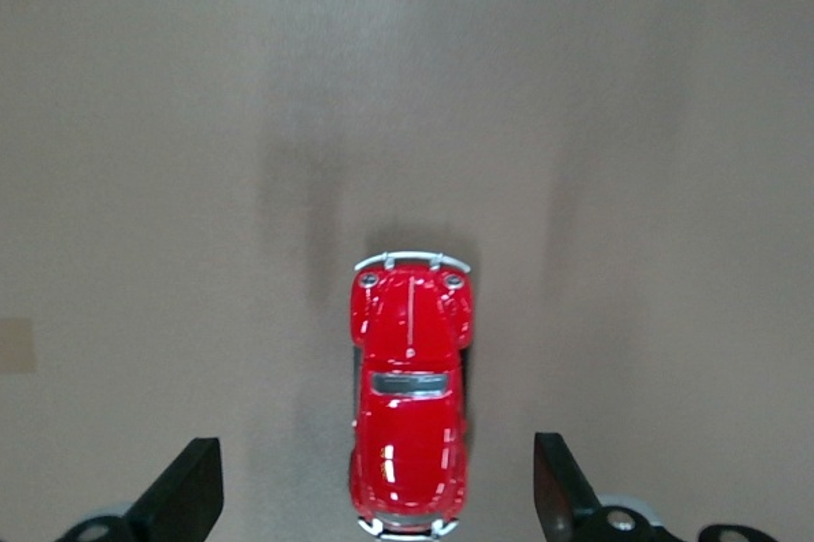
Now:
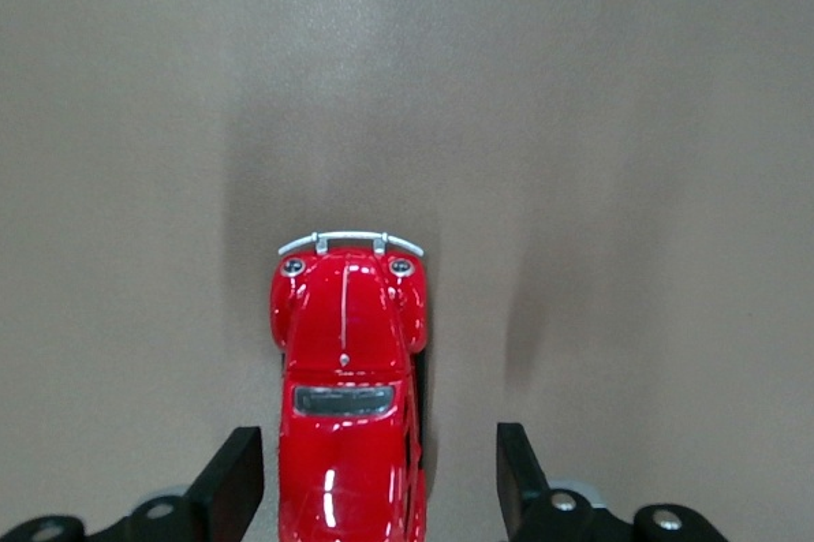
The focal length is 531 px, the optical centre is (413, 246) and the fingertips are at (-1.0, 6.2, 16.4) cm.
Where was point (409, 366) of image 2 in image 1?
[458, 359]
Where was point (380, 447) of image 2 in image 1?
[437, 421]
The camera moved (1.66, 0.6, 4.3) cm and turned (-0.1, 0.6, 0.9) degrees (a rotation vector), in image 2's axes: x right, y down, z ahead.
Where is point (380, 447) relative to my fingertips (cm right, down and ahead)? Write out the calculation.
In image 1: (437, 421)
Lens distortion: small
Without the rotation = (437, 421) rotated by (0.1, -0.6, -0.9) degrees = (434, 420)
Shift in x = 434 - 380 = 54 px
Pixels from centre = 434 - 413 = 21 px
Depth = (focal length · move right - pixels from centre · move ahead) / shift = (531 · 1.66 - 21 · 4.3) / 54 = (881.46 - 90.3) / 54 = 791.16 / 54 = 14.7 cm
Right of the camera = (x - centre x) · depth / focal length = (380 - 413) · 14.7 / 531 = -0.9 cm
Down from the camera = (y - centre y) · depth / focal length = (447 - 246) · 14.7 / 531 = 5.6 cm
Offset = (right, down, depth) - fingertips = (-0.9, 5.6, 14.7) - (-1.0, 6.2, 16.4) = (0.1, -0.6, -1.7) cm
Would the fingertips close on that exact spot? yes
